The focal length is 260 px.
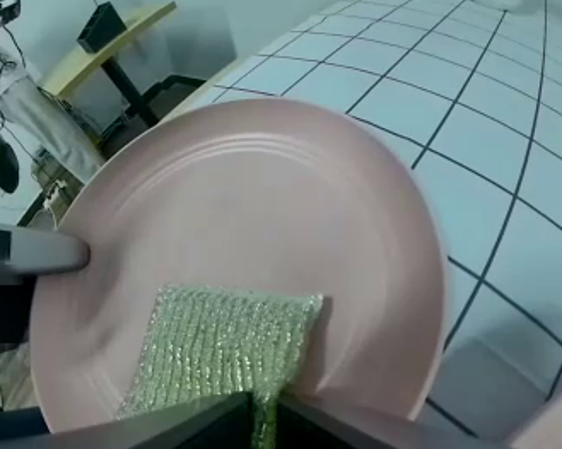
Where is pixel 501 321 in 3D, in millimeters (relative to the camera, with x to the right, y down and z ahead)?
(119, 47, 108)

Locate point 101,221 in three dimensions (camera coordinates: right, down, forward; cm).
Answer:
(-14.3, -0.7, 18.0)

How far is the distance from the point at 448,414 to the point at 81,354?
0.726 ft

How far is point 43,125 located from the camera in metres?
0.864

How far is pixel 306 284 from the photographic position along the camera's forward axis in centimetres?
13.6

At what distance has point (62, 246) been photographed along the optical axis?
143mm

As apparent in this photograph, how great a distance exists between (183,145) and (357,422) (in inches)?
8.07

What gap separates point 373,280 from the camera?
125mm

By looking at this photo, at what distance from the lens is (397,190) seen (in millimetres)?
124

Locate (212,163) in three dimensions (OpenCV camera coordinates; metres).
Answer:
(-0.050, -0.047, 0.189)

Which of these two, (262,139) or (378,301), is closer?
(378,301)

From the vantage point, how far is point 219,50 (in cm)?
132.4

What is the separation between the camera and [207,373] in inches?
4.05

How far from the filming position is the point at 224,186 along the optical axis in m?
0.178

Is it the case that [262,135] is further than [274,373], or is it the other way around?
[262,135]

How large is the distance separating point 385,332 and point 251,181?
0.123 m

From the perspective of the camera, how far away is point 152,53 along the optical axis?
5.469 ft

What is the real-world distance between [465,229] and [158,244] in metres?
0.198

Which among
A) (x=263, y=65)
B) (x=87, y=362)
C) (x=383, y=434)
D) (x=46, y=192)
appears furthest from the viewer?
(x=46, y=192)

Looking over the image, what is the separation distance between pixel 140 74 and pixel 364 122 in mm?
2158

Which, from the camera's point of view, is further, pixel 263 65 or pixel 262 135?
pixel 263 65

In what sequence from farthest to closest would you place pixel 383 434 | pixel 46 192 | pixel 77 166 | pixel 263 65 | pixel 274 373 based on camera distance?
pixel 46 192 > pixel 77 166 > pixel 263 65 > pixel 274 373 > pixel 383 434

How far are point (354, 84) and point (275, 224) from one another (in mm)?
159
